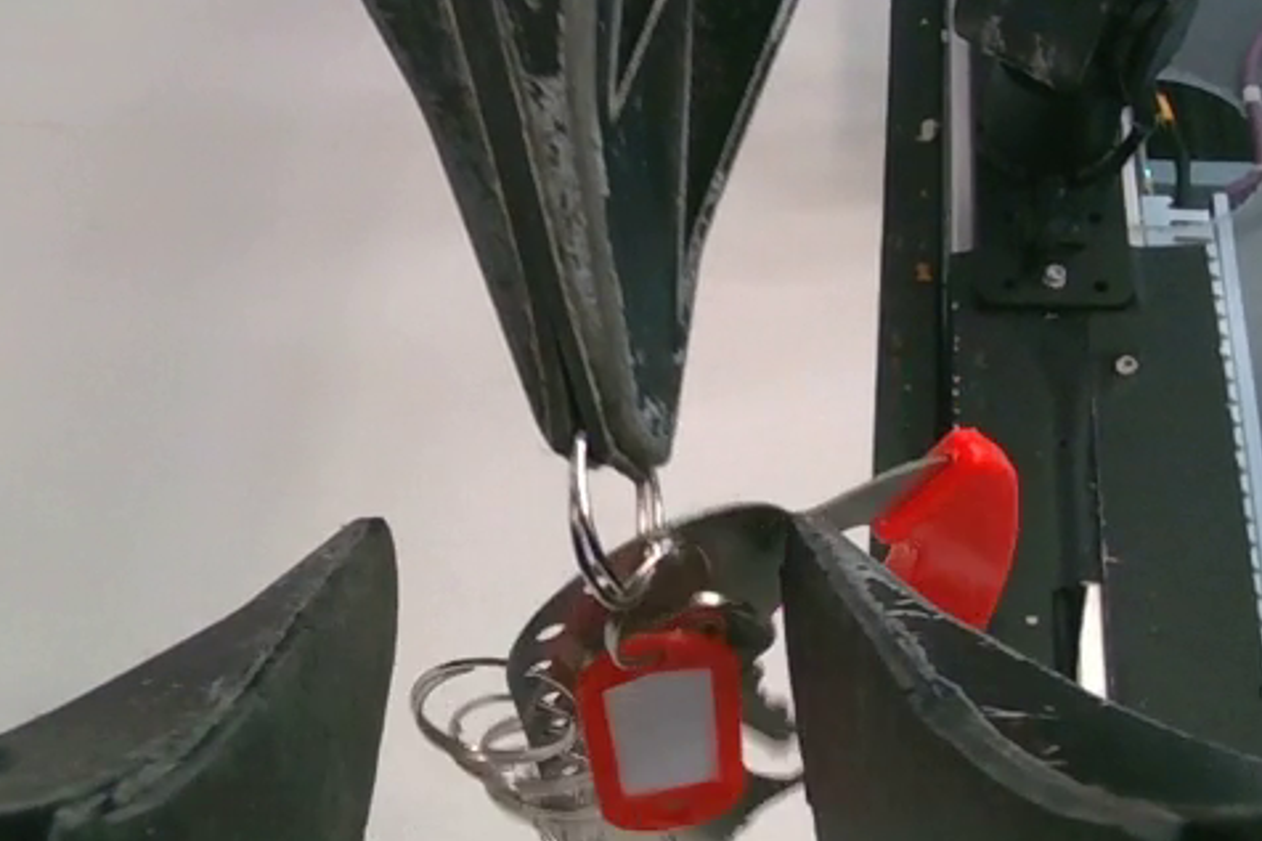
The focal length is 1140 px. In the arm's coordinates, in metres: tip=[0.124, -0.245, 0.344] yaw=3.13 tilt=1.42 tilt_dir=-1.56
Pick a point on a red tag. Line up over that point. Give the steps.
Red tag: at (661, 704)
Where the gripper would land: (588, 540)
Offset right in the image ≈ 0.008 m
Offset up in the image ≈ -0.022 m
Image right, in the arm's axes = (cos(yaw), sin(yaw)) = (cos(3.13), sin(3.13)) = (-1.000, 0.012)
Image up, in the arm's axes = (-sin(yaw), cos(yaw)) = (-0.012, -1.000)
Move = offset right × image right + offset up × image up = 0.008 × (-1.000, 0.012) + (-0.022) × (-0.012, -1.000) = (-0.008, 0.022) m
New position = tip + move = (0.124, -0.245) + (-0.008, 0.022) = (0.116, -0.223) m
Length of the move = √((-0.008)² + 0.022²) = 0.023 m
Already lined up (within 0.02 m)? 0.023 ≥ 0.02, so no
